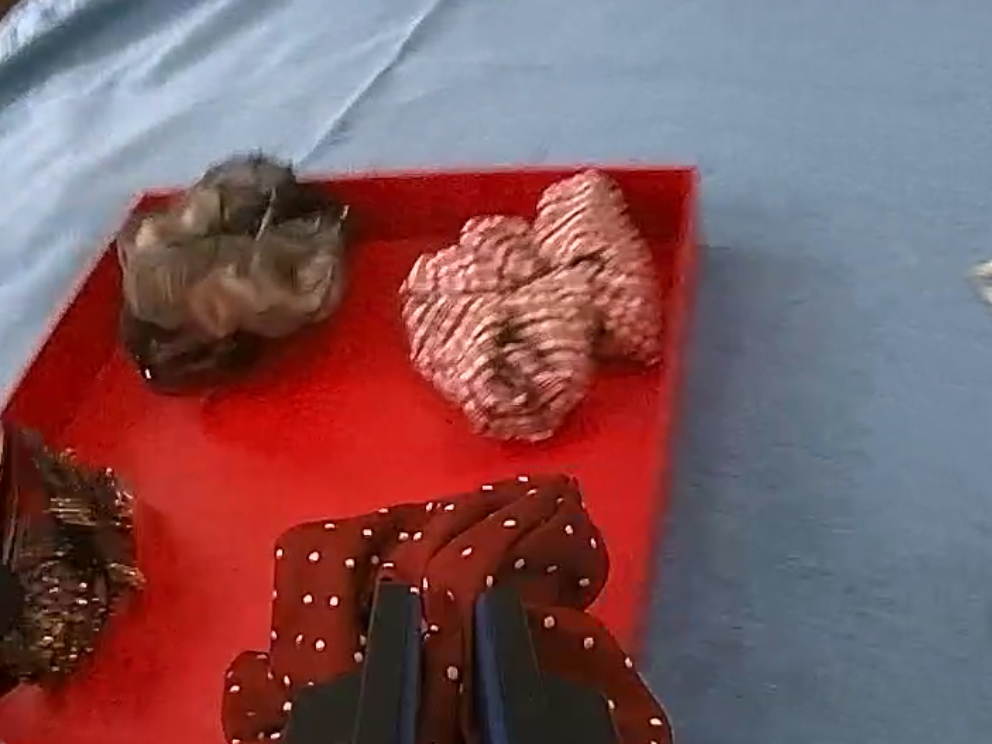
If someone dragged the dark red dotted scrunchie at <450, 566> to the grey furry scrunchie at <232, 270>, would that drag bring the object closer to the camera or farther from it?
A: closer
B: farther
Answer: B
which direction does the red-and-white striped scrunchie at <535, 319> need to be dragged to reach the red tray at <295, 482>, right or left?
A: right
B: left
Answer: B
In this photo, would you say the grey furry scrunchie at <232, 270> is down or up from the dark red dotted scrunchie at <450, 566>?
A: up
B: down
Answer: A
For the red-and-white striped scrunchie at <535, 319> to reach the dark red dotted scrunchie at <450, 566>, which vertical direction in the image does it need to move?
A: down
B: up
Answer: A
Relative position in the image: is the dark red dotted scrunchie at <450, 566> right or left of the red tray at <295, 482>?
A: left
B: right
Answer: B
If the dark red dotted scrunchie at <450, 566> stays put, does the red-and-white striped scrunchie at <535, 319> need a nudge closer to the camera or farther from the camera to meet it?
A: farther
B: closer
Answer: B
To get to the grey furry scrunchie at <232, 270>, must the red-and-white striped scrunchie at <535, 319> move right or left in the picture?
A: left
B: right
Answer: A
